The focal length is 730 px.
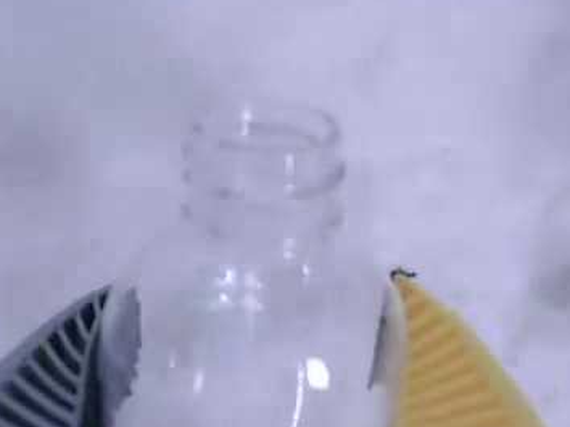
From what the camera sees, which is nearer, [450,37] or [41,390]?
[41,390]

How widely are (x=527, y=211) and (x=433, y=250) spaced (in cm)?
2.0

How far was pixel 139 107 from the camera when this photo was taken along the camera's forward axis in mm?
141

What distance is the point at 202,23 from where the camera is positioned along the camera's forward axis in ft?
0.45

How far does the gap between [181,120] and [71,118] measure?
0.02 meters

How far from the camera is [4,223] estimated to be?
14.6cm

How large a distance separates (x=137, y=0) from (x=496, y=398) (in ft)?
0.30

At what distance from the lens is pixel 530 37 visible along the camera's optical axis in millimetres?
144

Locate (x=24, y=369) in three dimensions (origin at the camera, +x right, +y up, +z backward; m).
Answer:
(-0.036, -0.022, -0.100)

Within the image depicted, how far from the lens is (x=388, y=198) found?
151 mm

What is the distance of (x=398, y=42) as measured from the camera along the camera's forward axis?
141mm

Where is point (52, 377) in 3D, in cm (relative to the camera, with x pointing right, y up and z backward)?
(-3.2, -2.3, -9.9)

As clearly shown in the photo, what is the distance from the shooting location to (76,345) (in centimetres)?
10.7

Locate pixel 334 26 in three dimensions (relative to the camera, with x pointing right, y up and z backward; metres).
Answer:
(0.009, 0.036, -0.139)

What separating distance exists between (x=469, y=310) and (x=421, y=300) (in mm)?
43

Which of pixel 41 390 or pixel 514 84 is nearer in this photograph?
pixel 41 390

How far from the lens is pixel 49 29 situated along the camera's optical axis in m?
0.13

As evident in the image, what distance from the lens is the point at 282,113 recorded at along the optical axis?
14.2cm

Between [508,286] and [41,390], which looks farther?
[508,286]

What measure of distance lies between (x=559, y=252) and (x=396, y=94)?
0.162ft
